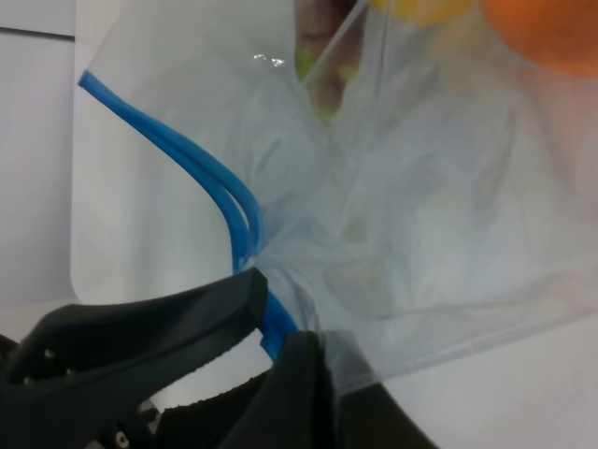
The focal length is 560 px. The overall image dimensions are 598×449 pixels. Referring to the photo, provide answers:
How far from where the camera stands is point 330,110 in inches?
13.23

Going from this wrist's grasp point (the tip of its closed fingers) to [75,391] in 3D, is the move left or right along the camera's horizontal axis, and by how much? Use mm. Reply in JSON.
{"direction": "left", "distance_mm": 42}

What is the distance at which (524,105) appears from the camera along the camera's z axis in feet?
0.79

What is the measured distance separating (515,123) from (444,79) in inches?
1.76

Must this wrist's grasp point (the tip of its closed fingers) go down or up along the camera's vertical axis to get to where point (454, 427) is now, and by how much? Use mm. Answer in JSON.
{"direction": "down", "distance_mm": 66}

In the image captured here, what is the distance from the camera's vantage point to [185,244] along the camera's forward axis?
0.51 m

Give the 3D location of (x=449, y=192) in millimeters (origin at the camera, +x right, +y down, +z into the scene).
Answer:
(74, -17, 273)

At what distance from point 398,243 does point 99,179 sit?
1.584 ft

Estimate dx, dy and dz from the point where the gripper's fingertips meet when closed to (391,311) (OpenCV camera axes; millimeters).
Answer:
(46, 14, 178)

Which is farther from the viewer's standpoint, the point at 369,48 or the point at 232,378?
the point at 232,378

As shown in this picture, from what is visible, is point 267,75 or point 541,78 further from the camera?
point 267,75

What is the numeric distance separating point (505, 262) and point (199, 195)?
11.31 inches

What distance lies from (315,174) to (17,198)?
0.56 m

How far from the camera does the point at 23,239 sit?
777 mm

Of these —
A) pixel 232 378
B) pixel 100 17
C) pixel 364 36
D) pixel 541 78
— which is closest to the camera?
pixel 541 78

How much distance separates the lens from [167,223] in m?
0.53

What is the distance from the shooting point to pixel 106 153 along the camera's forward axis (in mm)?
649

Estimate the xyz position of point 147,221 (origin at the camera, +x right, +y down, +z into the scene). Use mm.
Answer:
(-152, -7, 573)

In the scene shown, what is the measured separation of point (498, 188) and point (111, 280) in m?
0.53

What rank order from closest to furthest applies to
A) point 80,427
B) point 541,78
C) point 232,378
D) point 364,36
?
point 80,427, point 541,78, point 364,36, point 232,378

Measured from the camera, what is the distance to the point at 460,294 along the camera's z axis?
0.886 ft

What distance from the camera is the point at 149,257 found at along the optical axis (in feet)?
1.89

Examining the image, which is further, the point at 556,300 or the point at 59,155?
the point at 59,155

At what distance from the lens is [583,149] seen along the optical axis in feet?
0.73

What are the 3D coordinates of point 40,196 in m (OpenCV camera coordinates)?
(-0.345, -0.042, 0.765)

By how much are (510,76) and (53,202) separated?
68.1cm

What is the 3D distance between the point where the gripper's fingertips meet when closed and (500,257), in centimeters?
16.2
